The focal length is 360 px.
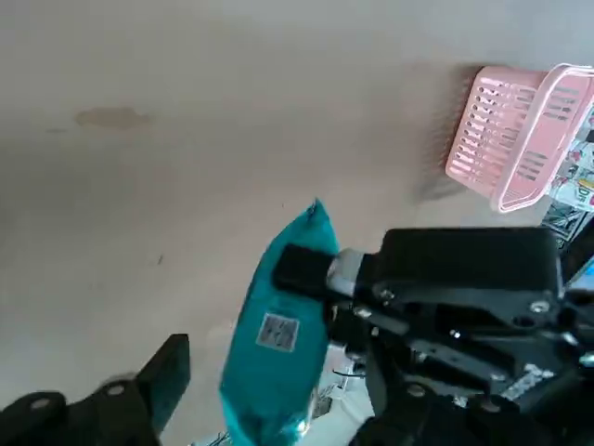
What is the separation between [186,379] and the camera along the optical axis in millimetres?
141

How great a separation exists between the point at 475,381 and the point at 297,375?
0.084 metres

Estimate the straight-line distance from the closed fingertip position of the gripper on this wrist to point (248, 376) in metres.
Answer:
0.020

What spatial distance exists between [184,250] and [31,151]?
222 millimetres

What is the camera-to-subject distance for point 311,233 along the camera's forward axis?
0.636 feet

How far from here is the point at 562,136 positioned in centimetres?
72.6

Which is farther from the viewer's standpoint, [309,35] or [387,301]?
[309,35]

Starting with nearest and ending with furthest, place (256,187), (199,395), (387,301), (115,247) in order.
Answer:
(387,301) → (115,247) → (256,187) → (199,395)

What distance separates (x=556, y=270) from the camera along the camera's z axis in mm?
126

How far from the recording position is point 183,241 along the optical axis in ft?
1.697

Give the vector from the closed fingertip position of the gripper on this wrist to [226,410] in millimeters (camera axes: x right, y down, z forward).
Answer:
(-23, 28, -2)

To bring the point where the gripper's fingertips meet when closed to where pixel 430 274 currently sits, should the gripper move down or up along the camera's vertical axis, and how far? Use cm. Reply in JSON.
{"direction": "up", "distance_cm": 3.3}

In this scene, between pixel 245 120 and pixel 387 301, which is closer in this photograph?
pixel 387 301

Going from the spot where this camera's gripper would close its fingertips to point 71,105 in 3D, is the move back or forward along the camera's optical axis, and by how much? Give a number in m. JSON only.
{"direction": "forward", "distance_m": 0.209}

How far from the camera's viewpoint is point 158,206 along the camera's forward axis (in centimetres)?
47.1

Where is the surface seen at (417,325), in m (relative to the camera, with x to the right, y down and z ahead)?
(0.051, 0.042, 0.156)

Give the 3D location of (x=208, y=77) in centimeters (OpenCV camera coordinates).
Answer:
(-10.7, -17.9, 42.6)

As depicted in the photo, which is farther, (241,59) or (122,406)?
(241,59)

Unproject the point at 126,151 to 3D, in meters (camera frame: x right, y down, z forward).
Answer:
(-0.200, -0.089, 0.417)

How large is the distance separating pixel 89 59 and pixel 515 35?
75.5cm

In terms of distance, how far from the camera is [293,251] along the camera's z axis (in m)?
0.183

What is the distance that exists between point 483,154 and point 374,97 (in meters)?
0.286

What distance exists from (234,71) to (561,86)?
2.180 feet

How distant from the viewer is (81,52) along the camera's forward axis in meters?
0.348

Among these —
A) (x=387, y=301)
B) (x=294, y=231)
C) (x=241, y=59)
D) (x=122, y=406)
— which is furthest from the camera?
(x=241, y=59)

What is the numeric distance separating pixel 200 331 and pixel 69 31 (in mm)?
469

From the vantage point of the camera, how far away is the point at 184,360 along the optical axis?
0.465 feet
